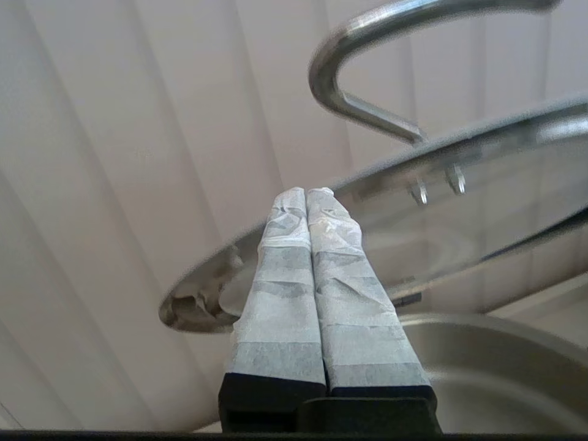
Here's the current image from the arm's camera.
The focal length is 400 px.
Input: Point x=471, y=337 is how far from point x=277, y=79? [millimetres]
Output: 322 mm.
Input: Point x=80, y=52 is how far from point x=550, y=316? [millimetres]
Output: 606 mm.
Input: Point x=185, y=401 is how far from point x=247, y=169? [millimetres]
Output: 300 mm.
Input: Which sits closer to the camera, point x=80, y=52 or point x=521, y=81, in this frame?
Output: Point x=80, y=52.
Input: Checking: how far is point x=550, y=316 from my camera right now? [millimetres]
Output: 529 mm.
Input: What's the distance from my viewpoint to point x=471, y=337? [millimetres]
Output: 418 mm.
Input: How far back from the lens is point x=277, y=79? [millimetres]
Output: 358 mm.
